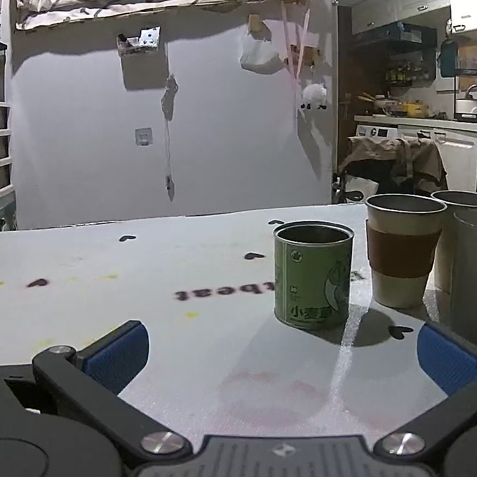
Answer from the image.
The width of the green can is 6.7cm.
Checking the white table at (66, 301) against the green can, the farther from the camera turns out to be the white table.
